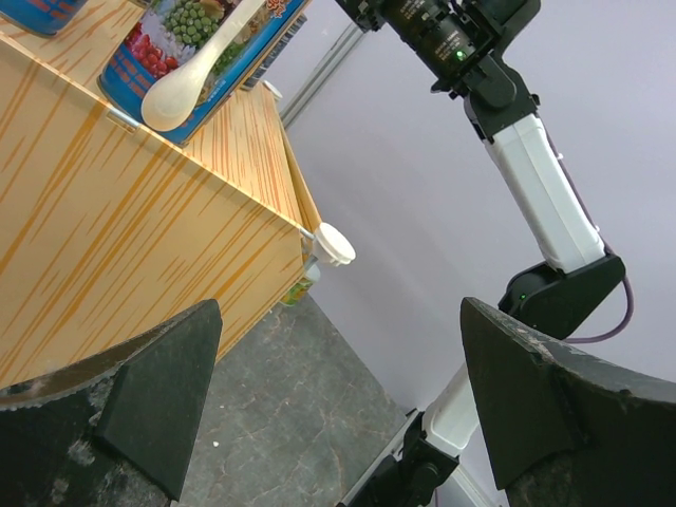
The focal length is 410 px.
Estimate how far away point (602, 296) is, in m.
0.452
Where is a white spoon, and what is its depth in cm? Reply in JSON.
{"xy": [170, 100], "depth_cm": 22.9}
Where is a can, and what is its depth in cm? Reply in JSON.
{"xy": [174, 29], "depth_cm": 22.6}
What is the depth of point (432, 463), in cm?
54.2
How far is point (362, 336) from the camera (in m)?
0.964
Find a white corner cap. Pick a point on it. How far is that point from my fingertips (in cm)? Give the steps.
Where the fingertips would meet: at (337, 306), depth: about 14.9 cm
White corner cap: at (332, 247), depth: about 28.8 cm
Forward = object depth - fingertip depth = 28.8 - 14.9 = 13.9 cm
Right of the fingertips: about -0.6 cm
Down from the fingertips: about -2.3 cm
Straight-line distance = sqrt(forward^2 + right^2 + down^2) = sqrt(13.9^2 + (-0.6)^2 + (-2.3)^2) = 14.1 cm
